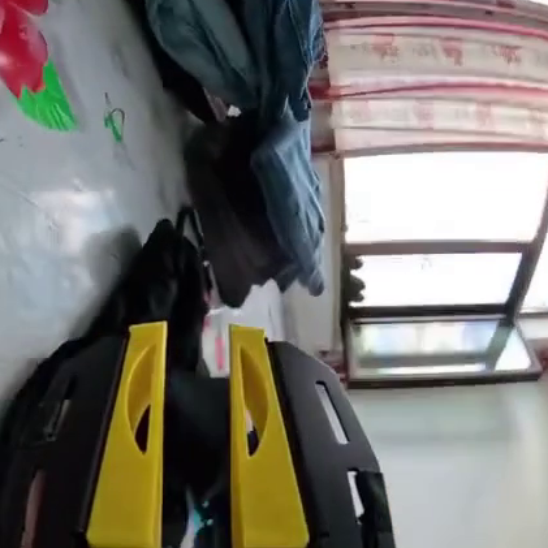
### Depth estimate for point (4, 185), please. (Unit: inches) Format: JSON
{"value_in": 7.7}

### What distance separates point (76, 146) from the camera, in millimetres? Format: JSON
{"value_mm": 282}

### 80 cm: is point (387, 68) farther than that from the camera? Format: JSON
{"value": true}

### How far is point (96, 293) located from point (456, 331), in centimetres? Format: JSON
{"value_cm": 300.1}

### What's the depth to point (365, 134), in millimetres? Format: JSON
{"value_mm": 1896}

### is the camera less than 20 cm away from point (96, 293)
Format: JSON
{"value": false}

